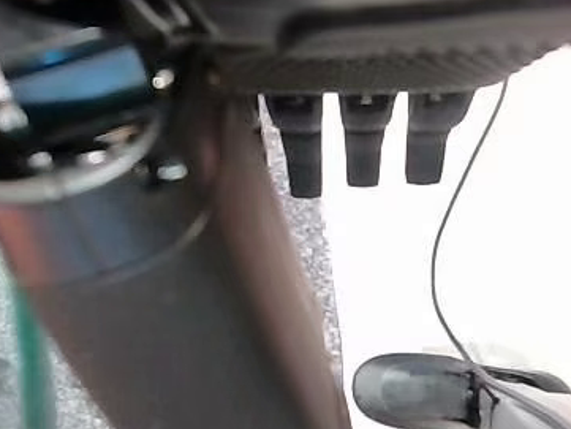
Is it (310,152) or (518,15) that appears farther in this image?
(310,152)

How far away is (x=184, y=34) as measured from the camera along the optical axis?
2.19 inches

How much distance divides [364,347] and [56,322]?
0.44 metres

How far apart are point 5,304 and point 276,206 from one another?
0.57 metres

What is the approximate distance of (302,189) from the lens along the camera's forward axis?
0.15m

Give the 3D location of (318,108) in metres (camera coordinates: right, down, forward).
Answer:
(0.009, -0.027, 0.122)

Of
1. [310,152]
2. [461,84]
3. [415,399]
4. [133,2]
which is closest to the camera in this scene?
[133,2]

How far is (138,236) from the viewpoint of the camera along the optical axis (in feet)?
0.18

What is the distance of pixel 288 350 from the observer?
7.3cm

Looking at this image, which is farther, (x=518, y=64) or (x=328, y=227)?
(x=328, y=227)

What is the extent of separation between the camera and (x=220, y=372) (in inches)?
2.59

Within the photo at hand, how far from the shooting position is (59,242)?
0.178 ft

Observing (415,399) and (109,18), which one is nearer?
(109,18)

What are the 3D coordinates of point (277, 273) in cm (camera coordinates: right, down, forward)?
(-0.1, 0.9, 7.2)

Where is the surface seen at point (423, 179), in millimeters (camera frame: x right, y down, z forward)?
(44, -11, 150)

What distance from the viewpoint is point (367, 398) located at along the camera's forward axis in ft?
1.43

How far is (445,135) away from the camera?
135 millimetres

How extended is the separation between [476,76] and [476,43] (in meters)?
0.01

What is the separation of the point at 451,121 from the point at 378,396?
1.199 feet

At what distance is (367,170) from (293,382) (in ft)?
0.29

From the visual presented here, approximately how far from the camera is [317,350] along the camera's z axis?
8.5 cm

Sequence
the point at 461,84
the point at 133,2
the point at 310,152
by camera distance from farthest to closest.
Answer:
the point at 310,152 > the point at 461,84 > the point at 133,2

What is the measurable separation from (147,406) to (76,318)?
17 millimetres
